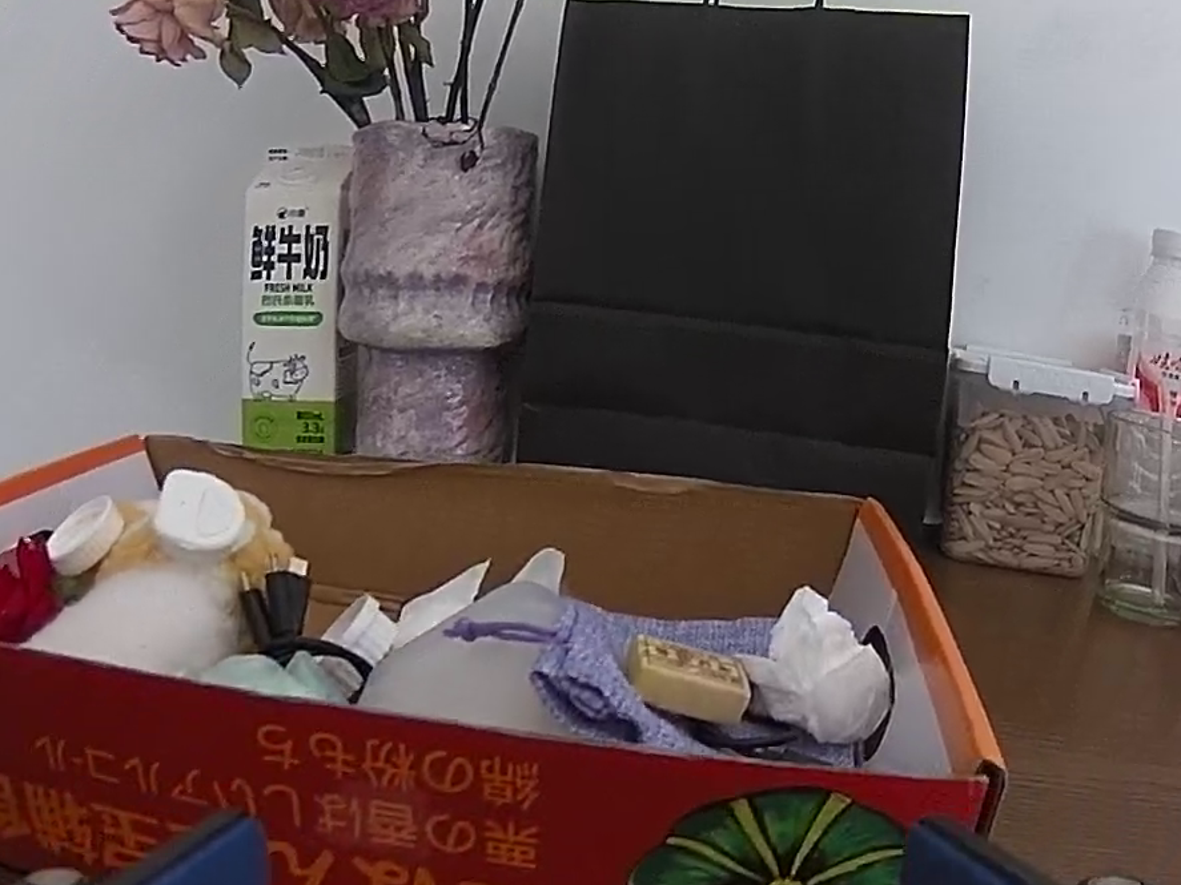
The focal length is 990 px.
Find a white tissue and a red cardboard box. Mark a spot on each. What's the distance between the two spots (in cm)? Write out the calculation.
White tissue: pixel (819, 680), depth ≈ 26.5 cm
Red cardboard box: pixel (537, 867), depth ≈ 19.3 cm
Difference across the image ≈ 7.9 cm
Depth difference = 26.5 - 19.3 = 7.2 cm
Straight-line distance = √(difference across the image² + depth difference²) = √(7.9² + 7.2²) = 10.7 cm
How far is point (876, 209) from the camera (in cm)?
51.7
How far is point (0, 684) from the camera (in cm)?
20.1
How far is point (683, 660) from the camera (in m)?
0.264
